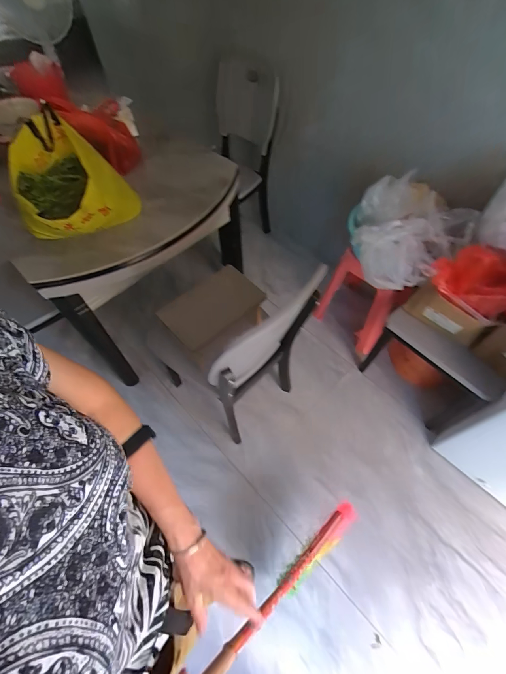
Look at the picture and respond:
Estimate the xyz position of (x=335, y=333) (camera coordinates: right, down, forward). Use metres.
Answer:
(0.436, -0.020, 1.664)

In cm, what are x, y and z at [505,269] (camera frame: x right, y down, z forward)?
(73.5, -19.7, 91.1)

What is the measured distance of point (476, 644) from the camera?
3.318 ft

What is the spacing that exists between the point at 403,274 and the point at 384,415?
2.234ft

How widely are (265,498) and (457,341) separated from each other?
937mm

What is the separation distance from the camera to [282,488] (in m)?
1.268

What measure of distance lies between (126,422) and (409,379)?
4.744 feet

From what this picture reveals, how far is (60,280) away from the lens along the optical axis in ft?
3.025

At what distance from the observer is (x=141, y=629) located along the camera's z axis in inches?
11.27

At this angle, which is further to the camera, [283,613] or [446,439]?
[446,439]

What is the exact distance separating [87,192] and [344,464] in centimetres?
131.4

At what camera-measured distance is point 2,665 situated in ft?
0.560

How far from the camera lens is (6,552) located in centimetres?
18.7

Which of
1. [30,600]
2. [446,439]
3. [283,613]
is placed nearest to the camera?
[30,600]

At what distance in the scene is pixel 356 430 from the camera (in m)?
1.389

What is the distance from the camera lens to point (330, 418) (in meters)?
1.434

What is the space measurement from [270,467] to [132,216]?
3.598ft

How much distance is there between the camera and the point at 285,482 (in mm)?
1277

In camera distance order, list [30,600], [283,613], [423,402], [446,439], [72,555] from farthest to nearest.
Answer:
[423,402]
[446,439]
[283,613]
[72,555]
[30,600]

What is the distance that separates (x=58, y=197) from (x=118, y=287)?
310 millimetres

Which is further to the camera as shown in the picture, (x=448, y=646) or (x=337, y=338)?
(x=337, y=338)

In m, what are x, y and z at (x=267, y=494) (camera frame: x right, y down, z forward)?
(0.056, 0.633, 1.259)

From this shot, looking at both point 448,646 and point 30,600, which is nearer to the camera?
point 30,600
